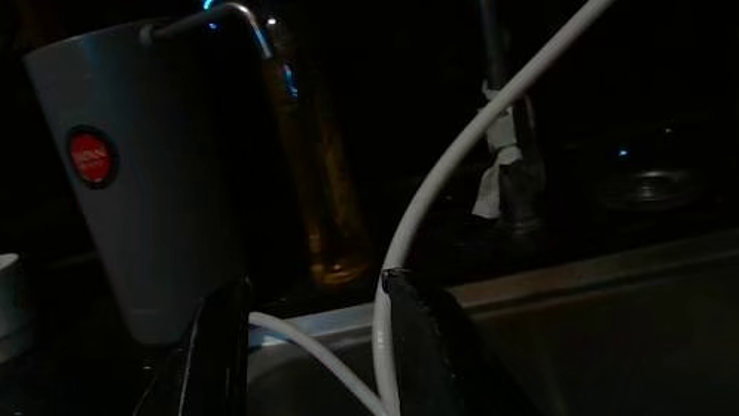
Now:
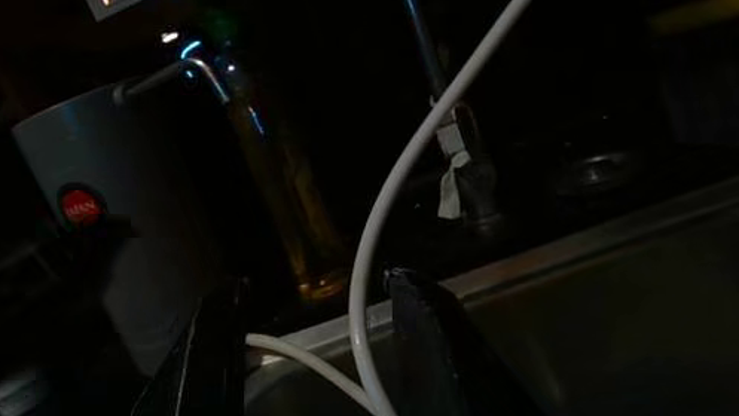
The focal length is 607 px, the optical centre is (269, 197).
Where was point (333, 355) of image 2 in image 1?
[341, 347]
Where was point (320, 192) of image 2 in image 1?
[349, 170]
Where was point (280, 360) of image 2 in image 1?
[283, 343]
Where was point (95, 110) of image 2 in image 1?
[118, 49]
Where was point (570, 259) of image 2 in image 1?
[611, 279]
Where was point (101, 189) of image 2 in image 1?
[115, 137]
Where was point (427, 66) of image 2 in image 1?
[488, 46]
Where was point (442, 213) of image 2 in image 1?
[477, 210]
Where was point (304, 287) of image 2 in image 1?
[317, 269]
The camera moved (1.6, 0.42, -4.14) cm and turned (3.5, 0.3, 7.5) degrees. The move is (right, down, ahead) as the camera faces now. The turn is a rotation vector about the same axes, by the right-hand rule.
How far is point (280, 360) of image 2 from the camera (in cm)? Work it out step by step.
Same point in image 1: (283, 343)
Lens distortion: small
With the camera's turn undone = (283, 343) rotated by (-3.5, -0.3, -7.5) degrees = (302, 380)
Disparity in x = 302 − 280 = 22 px
Pixels from centre = 302 − 269 = 33 px
Depth = (focal length × move right − pixels from centre × move ahead) ÷ disparity = (607 × 1.6 − 33 × (-4.14)) ÷ 22 = (971.2 − (-136.62)) ÷ 22 = 1107.82 ÷ 22 = 50.4 cm
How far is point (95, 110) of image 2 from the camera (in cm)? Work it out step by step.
Same point in image 1: (118, 49)
Lens distortion: small
With the camera's turn undone = (118, 49) rotated by (-3.5, -0.3, -7.5) degrees = (101, 108)
Disparity in x = 101 − 95 = 6 px, too small to triangulate
Estimated depth ≈ 47.1 cm
